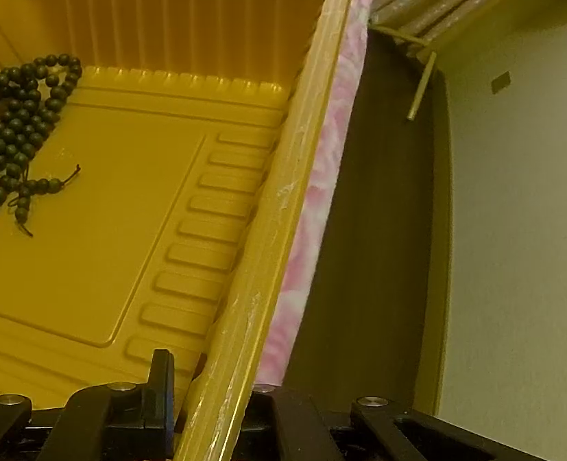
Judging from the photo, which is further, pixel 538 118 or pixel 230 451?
pixel 538 118

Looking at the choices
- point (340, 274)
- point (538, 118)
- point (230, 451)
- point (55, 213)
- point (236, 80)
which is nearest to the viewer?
point (230, 451)

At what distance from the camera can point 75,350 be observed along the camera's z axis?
176 mm

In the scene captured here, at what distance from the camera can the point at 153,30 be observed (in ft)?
0.854

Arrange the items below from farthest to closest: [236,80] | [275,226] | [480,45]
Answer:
1. [480,45]
2. [236,80]
3. [275,226]

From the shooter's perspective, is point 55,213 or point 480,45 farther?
point 480,45

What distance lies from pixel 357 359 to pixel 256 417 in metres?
1.168

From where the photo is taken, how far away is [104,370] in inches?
6.51

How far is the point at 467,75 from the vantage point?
1.920 metres

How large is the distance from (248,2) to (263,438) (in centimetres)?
20.5

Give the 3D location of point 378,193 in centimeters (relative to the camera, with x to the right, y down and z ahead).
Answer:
(29.0, -11.2, 153.2)

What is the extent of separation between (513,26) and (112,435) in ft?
6.779

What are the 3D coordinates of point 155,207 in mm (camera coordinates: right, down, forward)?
(-56, -10, 222)

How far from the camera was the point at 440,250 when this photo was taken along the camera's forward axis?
1.556 m

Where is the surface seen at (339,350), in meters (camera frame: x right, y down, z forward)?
(0.139, 0.281, 1.197)

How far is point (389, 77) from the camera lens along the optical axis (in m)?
1.884

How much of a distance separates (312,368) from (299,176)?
3.406 ft

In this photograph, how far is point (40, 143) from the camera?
244 millimetres

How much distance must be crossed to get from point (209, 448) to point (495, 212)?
1.509 meters

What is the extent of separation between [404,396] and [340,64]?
101.2 centimetres

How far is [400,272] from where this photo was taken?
145.7 cm

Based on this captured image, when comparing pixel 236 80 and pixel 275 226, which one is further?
pixel 236 80

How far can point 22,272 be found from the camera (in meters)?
0.199
